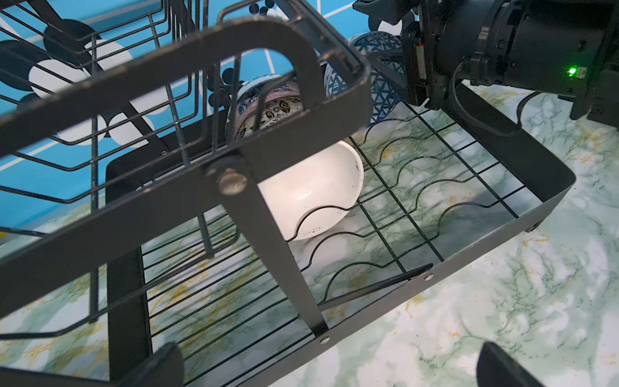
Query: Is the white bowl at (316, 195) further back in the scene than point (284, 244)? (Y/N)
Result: Y
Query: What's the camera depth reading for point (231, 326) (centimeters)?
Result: Roughly 31.2cm.
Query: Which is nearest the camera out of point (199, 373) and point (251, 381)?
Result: Point (251, 381) is closest.
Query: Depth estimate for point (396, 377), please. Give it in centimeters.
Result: It's about 26.1cm away.
